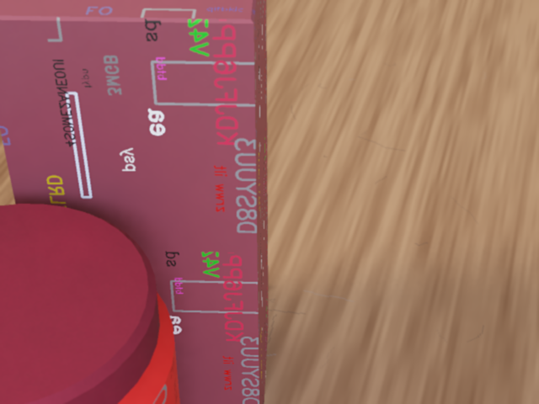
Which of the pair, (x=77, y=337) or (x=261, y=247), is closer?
(x=77, y=337)

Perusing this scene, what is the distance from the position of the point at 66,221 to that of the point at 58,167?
1.8 centimetres

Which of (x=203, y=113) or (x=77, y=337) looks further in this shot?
(x=203, y=113)

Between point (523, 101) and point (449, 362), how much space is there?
20.4cm

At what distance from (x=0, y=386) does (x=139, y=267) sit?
0.048 metres

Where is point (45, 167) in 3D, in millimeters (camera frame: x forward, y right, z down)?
(288, -63, -10)

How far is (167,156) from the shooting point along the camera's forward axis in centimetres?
28.4

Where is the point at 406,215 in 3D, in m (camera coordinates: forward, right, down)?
(0.490, 0.065, 0.006)

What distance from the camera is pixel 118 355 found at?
24.0 centimetres

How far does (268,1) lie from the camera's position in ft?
2.159

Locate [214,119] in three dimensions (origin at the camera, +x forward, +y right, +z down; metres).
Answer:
(0.275, -0.015, -0.022)

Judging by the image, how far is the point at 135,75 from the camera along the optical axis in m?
0.267

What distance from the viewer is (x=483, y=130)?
544mm

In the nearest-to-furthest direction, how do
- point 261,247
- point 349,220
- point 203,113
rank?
1. point 203,113
2. point 261,247
3. point 349,220

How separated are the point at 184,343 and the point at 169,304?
18mm

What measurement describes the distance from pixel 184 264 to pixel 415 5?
0.392 meters

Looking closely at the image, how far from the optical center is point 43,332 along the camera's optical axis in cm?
24.5

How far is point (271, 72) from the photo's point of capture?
0.590 metres

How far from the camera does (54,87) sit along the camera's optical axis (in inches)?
10.65

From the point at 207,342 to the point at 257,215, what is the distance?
0.053 meters

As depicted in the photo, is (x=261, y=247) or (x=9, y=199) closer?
(x=261, y=247)

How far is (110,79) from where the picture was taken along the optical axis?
0.268 m

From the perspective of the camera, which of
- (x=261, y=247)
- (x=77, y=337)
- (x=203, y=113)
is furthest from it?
(x=261, y=247)
